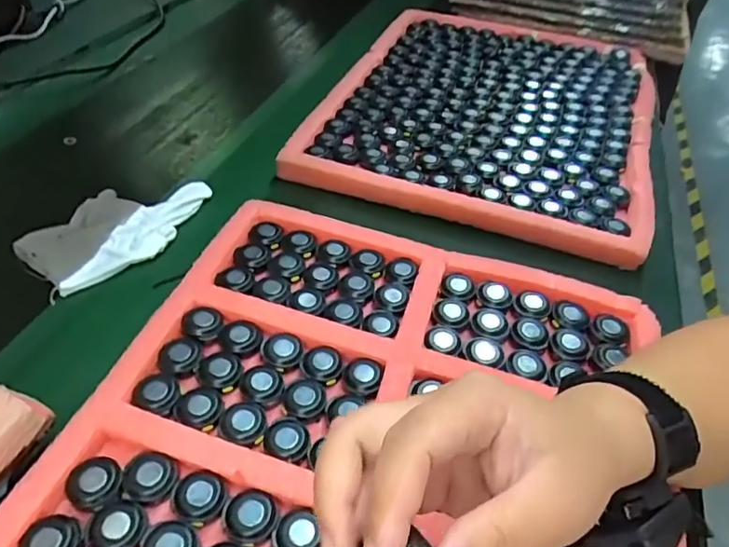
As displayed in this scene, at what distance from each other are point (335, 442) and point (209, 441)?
159 mm

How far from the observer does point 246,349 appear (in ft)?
1.233

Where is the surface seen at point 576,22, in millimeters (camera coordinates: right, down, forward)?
(356, -419, 896)

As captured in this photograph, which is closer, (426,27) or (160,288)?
(160,288)

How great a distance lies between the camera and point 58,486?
0.987 feet

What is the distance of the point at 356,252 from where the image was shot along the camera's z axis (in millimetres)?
462

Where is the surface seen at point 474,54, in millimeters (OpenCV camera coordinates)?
(167, -331, 812)

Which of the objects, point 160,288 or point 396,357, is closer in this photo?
point 396,357

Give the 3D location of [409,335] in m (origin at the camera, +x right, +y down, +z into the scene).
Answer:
(0.033, 0.046, 0.390)

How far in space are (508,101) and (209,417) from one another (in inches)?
22.05

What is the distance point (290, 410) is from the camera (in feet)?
1.133

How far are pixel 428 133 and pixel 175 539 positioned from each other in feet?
1.620

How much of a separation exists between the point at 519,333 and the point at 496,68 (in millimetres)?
505

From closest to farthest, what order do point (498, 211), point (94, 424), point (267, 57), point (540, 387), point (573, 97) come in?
point (94, 424) → point (540, 387) → point (498, 211) → point (573, 97) → point (267, 57)

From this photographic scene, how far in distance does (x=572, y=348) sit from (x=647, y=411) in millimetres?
144

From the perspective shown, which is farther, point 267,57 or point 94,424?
point 267,57

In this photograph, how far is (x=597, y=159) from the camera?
0.607 meters

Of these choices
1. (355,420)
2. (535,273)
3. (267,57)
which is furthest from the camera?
(267,57)

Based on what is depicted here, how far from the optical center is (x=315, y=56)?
1051mm

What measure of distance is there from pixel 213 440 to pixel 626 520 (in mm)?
230

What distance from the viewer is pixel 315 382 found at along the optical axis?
36.2 centimetres

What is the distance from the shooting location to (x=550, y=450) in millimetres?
191

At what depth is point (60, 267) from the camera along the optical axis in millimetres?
463
